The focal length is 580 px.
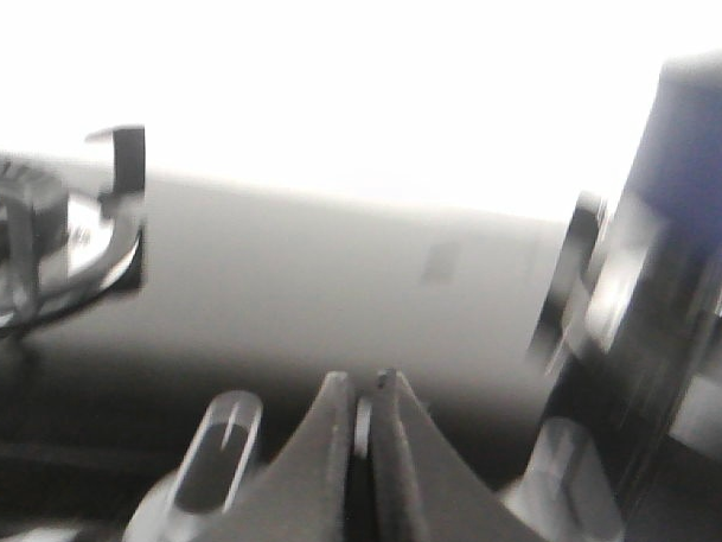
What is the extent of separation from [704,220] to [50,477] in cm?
28.5

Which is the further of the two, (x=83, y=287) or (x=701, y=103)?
(x=83, y=287)

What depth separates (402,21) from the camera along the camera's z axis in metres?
0.514

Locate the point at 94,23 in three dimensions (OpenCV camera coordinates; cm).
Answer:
(-23.4, -21.8, 51.2)

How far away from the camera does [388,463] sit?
0.086 m

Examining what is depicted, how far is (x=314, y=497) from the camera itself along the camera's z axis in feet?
0.239

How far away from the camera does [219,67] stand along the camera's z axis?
535 millimetres

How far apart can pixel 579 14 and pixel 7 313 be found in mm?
492

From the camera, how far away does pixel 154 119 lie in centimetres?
55.1

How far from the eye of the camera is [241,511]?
0.069 meters

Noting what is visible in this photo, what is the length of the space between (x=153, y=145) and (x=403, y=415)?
0.532 metres

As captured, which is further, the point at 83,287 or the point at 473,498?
the point at 83,287

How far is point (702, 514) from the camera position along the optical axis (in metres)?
0.225

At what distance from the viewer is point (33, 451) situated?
0.684ft

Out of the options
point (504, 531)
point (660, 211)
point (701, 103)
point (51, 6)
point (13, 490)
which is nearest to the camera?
point (504, 531)

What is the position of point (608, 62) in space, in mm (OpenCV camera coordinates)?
(226, -190, 529)

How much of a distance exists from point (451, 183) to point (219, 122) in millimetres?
231

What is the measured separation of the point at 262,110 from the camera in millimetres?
552

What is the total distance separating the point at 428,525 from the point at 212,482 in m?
0.100

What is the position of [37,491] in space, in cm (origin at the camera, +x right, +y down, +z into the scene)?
(-10.4, 7.1, 19.4)

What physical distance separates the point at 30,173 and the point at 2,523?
9.36 inches

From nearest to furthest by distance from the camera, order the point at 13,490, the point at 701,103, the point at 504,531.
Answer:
the point at 504,531
the point at 13,490
the point at 701,103
